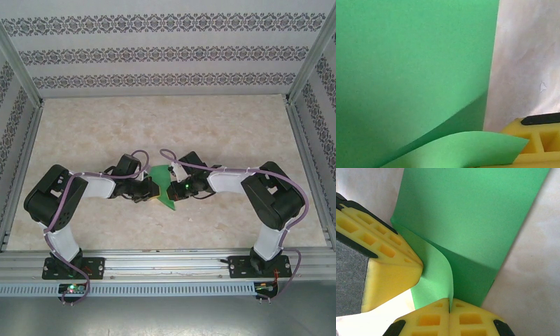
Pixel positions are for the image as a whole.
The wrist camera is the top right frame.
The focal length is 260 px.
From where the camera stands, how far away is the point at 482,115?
0.399 ft

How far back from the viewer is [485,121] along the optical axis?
0.418ft

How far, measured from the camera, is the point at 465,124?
0.111 meters

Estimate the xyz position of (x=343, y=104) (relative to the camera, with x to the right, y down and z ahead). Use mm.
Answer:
(-26, 5, 61)

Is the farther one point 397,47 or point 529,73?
point 529,73

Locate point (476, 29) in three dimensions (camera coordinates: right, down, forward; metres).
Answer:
(0.011, -0.021, 0.102)

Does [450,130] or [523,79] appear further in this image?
[523,79]

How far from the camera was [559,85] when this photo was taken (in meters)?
0.225

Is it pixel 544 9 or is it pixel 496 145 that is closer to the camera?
pixel 496 145

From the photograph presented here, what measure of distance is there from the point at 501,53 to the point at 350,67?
80 millimetres

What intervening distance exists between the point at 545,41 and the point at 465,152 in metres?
0.098

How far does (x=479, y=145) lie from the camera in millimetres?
105

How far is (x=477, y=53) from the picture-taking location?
106 mm

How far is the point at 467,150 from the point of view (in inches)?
4.13

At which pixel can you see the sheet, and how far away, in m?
[347,67], 0.060 m

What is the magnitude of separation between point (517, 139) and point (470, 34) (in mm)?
46

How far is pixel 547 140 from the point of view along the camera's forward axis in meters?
0.118

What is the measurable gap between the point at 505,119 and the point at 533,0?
6.4 centimetres
